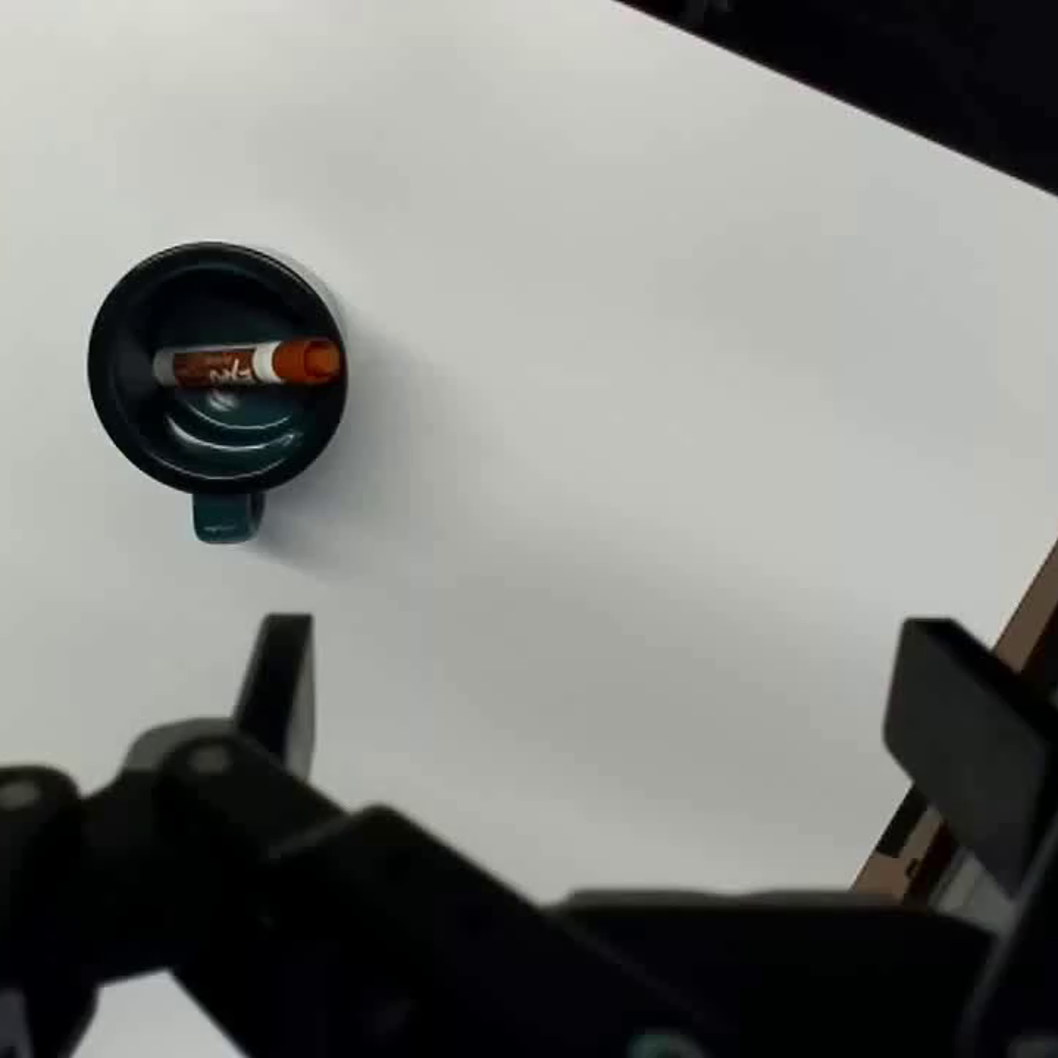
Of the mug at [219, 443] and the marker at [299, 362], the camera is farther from the mug.
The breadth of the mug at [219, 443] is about 10.4 centimeters.
